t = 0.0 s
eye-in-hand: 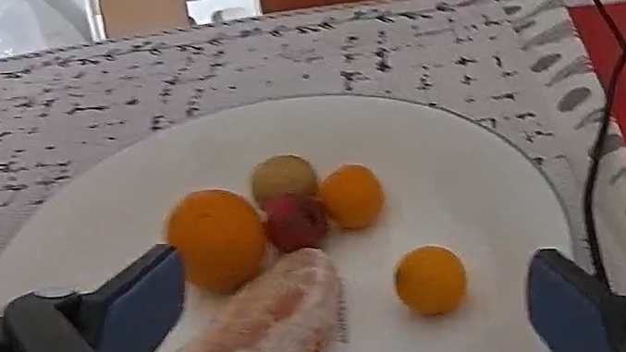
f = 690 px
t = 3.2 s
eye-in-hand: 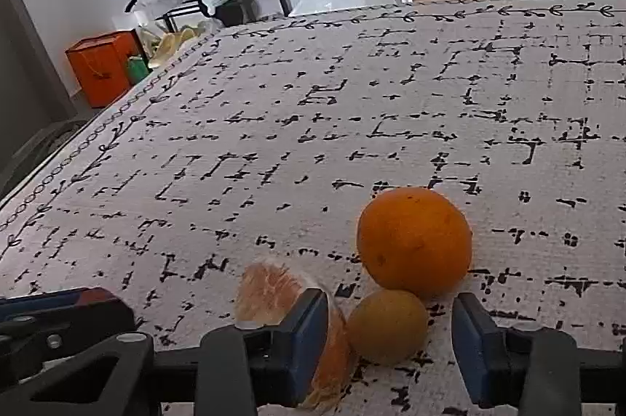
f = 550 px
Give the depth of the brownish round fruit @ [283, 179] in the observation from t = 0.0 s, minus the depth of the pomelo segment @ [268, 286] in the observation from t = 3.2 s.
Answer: 74 millimeters
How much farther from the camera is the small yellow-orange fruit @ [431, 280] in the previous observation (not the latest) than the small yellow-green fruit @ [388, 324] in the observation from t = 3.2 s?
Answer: 43 millimeters
